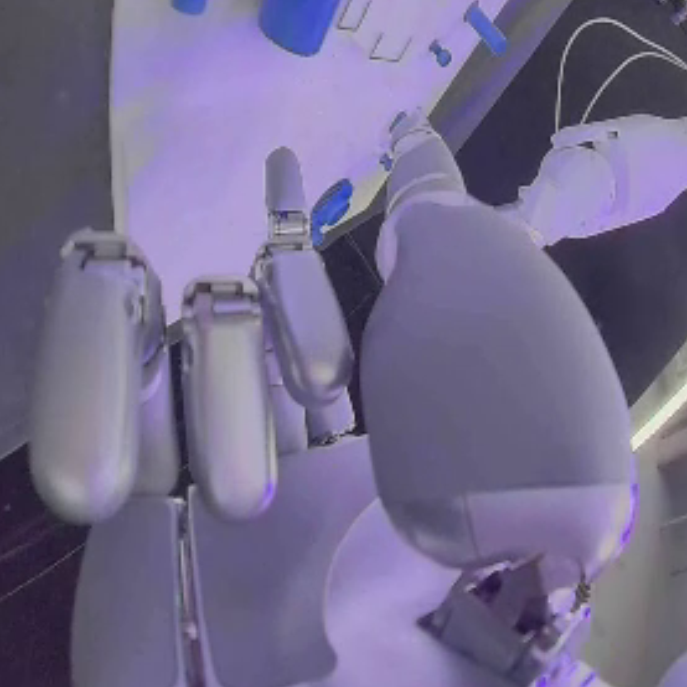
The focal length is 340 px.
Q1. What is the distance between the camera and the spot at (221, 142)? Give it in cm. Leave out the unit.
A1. 17.9

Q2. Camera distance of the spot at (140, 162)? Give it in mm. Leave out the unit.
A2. 145

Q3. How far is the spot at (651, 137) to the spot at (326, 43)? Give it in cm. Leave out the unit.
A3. 42.5

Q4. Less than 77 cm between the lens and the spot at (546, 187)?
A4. Yes.

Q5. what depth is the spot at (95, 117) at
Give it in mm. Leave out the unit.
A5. 109

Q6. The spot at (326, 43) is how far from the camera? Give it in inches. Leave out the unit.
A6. 6.5

